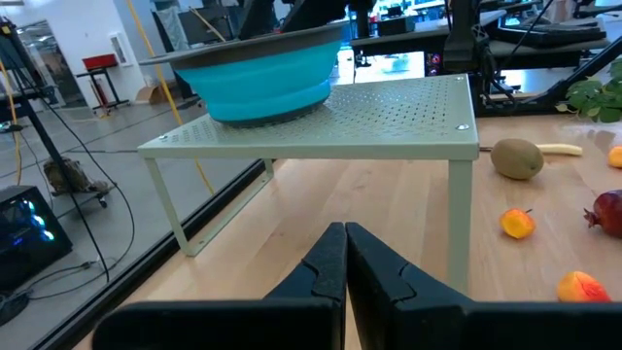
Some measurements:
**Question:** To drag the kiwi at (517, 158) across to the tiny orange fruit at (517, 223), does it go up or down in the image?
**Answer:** down

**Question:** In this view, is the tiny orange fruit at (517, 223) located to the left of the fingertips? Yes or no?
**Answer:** no

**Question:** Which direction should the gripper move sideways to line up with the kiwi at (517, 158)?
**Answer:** right

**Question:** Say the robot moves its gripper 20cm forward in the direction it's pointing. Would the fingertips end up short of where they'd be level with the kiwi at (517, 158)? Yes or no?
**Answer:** yes

